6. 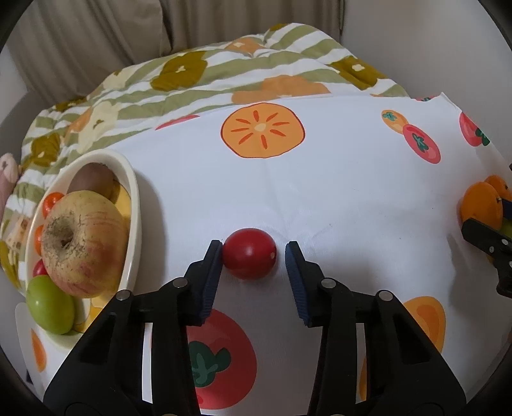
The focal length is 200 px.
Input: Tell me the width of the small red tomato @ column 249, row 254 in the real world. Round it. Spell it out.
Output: three centimetres
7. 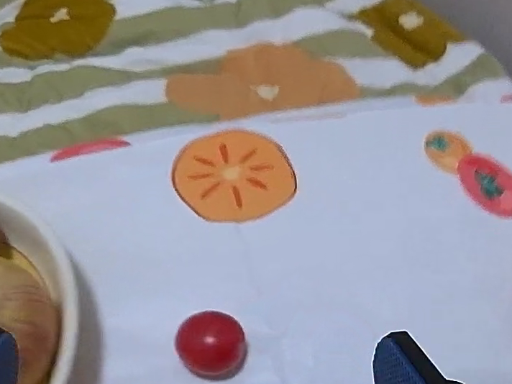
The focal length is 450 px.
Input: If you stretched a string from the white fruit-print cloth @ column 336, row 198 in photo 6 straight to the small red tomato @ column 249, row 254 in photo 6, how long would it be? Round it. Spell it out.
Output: eight centimetres
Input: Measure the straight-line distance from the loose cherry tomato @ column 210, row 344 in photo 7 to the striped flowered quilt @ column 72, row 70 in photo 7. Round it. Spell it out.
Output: sixty-four centimetres
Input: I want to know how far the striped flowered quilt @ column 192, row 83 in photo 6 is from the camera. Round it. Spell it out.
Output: sixty centimetres
